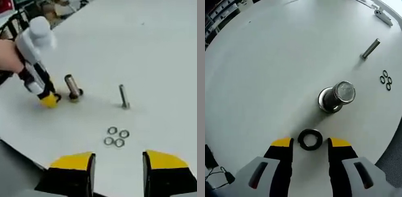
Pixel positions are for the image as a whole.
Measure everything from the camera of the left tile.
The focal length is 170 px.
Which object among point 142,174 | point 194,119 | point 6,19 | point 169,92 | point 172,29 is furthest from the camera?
point 6,19

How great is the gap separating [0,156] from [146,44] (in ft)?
1.702

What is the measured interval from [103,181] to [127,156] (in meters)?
0.058

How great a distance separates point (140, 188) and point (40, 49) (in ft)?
0.964

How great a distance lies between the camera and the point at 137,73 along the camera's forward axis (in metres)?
0.414

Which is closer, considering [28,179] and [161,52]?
[28,179]

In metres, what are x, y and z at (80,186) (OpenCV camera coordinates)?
(-0.010, 0.044, 0.077)

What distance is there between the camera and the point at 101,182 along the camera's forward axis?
0.256 m

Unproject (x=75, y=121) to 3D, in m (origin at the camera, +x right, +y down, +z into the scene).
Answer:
(-0.049, 0.050, 0.361)

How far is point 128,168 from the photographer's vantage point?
10.25 inches

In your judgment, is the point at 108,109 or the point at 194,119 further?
the point at 108,109

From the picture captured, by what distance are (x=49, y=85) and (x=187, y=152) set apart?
31.5cm

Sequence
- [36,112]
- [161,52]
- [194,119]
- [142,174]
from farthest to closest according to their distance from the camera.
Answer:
[161,52] → [36,112] → [194,119] → [142,174]

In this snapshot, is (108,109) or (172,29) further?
(172,29)

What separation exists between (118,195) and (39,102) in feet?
1.021

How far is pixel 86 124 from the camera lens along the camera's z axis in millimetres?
349

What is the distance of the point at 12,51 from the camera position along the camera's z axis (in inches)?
11.60

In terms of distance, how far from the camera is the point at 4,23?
1.992 feet

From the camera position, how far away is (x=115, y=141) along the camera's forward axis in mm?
303

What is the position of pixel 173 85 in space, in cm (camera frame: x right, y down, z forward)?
(16.7, -2.7, 35.3)

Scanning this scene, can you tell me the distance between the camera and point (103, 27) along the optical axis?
0.676 meters

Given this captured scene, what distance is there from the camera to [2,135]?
38.8 centimetres

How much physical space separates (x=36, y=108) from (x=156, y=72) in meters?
0.316
